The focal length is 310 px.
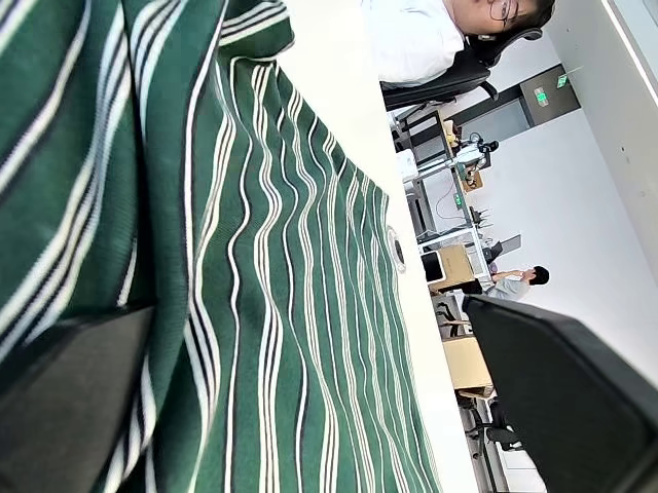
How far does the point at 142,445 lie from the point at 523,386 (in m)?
0.085

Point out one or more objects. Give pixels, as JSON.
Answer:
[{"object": "shirt", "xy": [257, 257]}]

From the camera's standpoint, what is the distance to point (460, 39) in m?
0.895

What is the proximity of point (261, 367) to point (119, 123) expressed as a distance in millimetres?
86

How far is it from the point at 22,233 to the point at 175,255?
0.031m

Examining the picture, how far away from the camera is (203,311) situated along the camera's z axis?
0.095 metres

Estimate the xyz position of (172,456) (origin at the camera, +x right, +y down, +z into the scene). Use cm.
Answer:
(-3.6, 4.4, 7.4)

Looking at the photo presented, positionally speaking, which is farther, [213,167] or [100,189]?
[213,167]

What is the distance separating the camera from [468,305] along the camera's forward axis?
0.099 metres

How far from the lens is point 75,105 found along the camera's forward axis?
77mm

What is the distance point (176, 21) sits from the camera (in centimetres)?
10.4

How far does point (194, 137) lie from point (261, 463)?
0.108 metres

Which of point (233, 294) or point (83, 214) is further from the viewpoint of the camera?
point (233, 294)

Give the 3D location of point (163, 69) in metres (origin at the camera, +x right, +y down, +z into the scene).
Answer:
(-0.049, -0.062, 0.096)

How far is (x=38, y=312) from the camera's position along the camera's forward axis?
61mm

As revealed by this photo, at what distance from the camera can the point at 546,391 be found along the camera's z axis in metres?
0.064

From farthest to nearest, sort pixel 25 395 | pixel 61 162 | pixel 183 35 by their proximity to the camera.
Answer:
1. pixel 183 35
2. pixel 61 162
3. pixel 25 395

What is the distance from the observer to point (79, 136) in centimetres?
7.7
